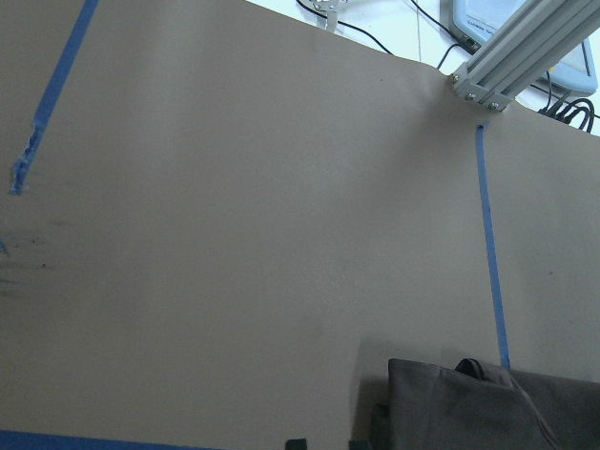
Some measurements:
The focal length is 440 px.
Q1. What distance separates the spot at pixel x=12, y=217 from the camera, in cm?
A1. 28.5 centimetres

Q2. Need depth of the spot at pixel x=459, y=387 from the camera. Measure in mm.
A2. 345 millimetres

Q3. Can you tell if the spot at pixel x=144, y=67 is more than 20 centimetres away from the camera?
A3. yes

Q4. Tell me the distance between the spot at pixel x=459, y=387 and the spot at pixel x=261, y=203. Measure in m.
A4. 0.211 metres

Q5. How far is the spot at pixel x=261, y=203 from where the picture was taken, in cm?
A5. 35.6 centimetres

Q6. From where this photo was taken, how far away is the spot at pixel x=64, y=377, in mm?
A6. 261 millimetres

